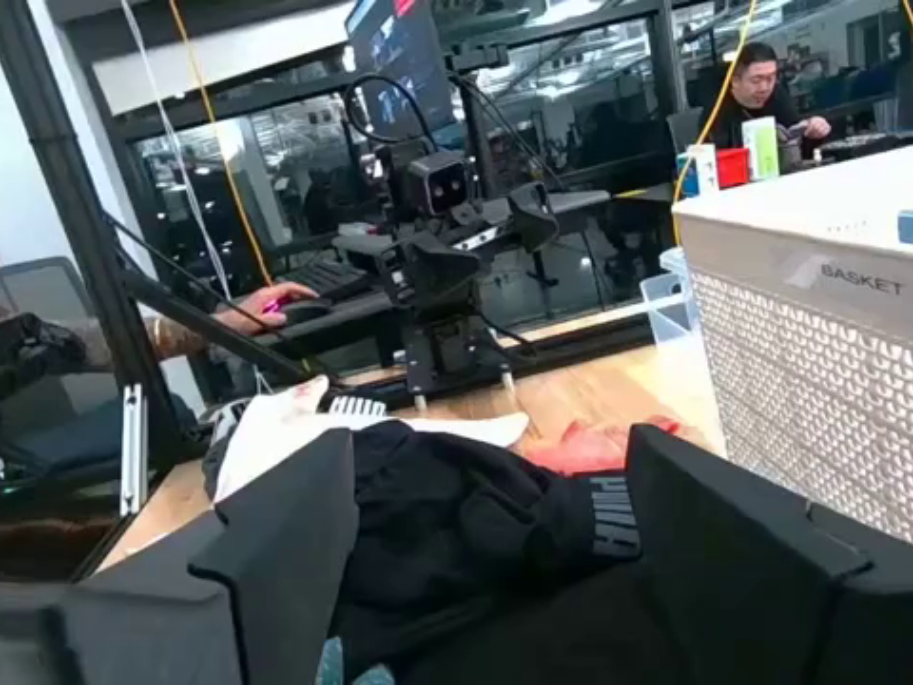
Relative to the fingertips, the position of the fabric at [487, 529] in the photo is lower.
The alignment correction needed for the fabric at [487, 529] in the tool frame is 0.012m right and 0.168m down.
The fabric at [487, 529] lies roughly 0.262m from the fingertips.
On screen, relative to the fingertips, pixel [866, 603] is lower.
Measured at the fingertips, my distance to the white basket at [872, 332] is 0.112m.
